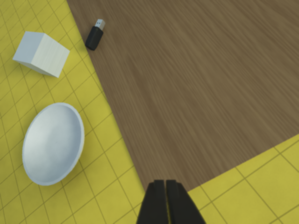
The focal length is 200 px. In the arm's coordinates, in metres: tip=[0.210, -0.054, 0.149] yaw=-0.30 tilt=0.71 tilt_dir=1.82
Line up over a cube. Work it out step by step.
Cube: at (41, 53)
Spot straight below the gripper: (188, 181)
Error right in the image ≈ -0.168 m
Error up in the image ≈ 0.149 m
Image right, in the arm's axes = (cos(yaw), sin(yaw)) = (cos(-0.30), sin(-0.30)) = (0.955, -0.296)
Image up, in the arm's axes = (-sin(yaw), cos(yaw)) = (0.296, 0.955)
Move = error right × image right + error up × image up = -0.168 × (0.955, -0.296) + 0.149 × (0.296, 0.955) = (-0.116, 0.192) m
Goal = tip + move = (0.210, -0.054) + (-0.116, 0.192) = (0.094, 0.138) m
Length of the move = √((-0.116)² + 0.192²) = 0.224 m
Already lined up (within 0.02 m)? 0.224 ≥ 0.02, so no
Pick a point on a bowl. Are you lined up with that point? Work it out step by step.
Bowl: at (53, 143)
Spot straight below the gripper: (188, 181)
Error right in the image ≈ -0.161 m
Error up in the image ≈ 0.041 m
Image right, in the arm's axes = (cos(yaw), sin(yaw)) = (cos(-0.30), sin(-0.30)) = (0.955, -0.296)
Image up, in the arm's axes = (-sin(yaw), cos(yaw)) = (0.296, 0.955)
Move = error right × image right + error up × image up = -0.161 × (0.955, -0.296) + 0.041 × (0.296, 0.955) = (-0.142, 0.087) m
Goal = tip + move = (0.210, -0.054) + (-0.142, 0.087) = (0.068, 0.033) m
Length of the move = √((-0.142)² + 0.087²) = 0.167 m
Lined up (within 0.02 m)? 0.167 ≥ 0.02, so no
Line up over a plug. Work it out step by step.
Plug: at (95, 35)
Spot straight below the gripper: (188, 181)
Error right in the image ≈ -0.105 m
Error up in the image ≈ 0.171 m
Image right, in the arm's axes = (cos(yaw), sin(yaw)) = (cos(-0.30), sin(-0.30)) = (0.955, -0.296)
Image up, in the arm's axes = (-sin(yaw), cos(yaw)) = (0.296, 0.955)
Move = error right × image right + error up × image up = -0.105 × (0.955, -0.296) + 0.171 × (0.296, 0.955) = (-0.050, 0.194) m
Goal = tip + move = (0.210, -0.054) + (-0.050, 0.194) = (0.160, 0.140) m
Length of the move = √((-0.050)² + 0.194²) = 0.200 m
Already lined up (within 0.02 m)? 0.200 ≥ 0.02, so no
